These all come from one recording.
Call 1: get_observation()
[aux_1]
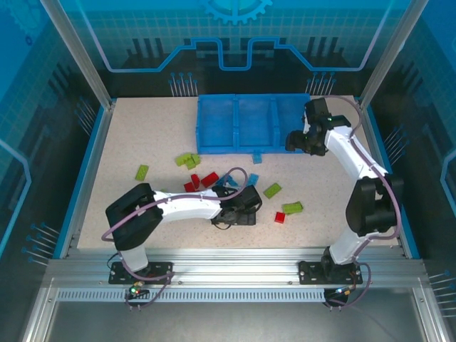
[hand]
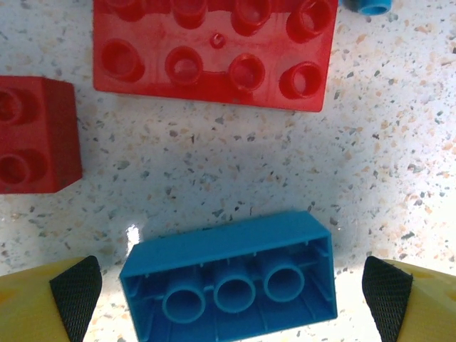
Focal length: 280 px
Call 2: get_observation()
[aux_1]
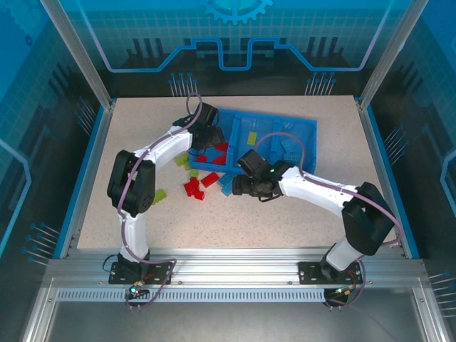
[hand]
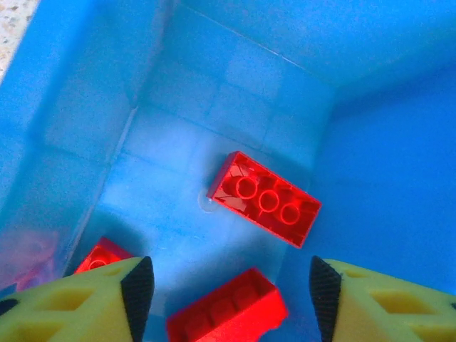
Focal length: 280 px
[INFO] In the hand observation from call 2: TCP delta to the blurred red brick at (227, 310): left: 0.2cm; down: 6.3cm; forward: 3.2cm
